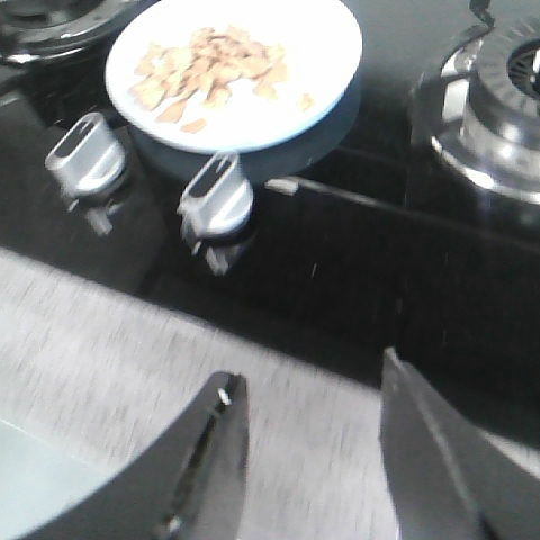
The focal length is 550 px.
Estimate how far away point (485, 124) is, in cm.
36.1
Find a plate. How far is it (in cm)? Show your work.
Location: (318, 30)
Edge pixels: (106, 76), (352, 76)
Span in pixels = 352 − 106 = 246 px
Actual span ≈ 17.7 cm
Distance from the camera = focal length × actual span / span in pixels = 550 × 17.7 / 246 = 39.6 cm
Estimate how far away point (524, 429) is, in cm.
26.7
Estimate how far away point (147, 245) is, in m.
0.348
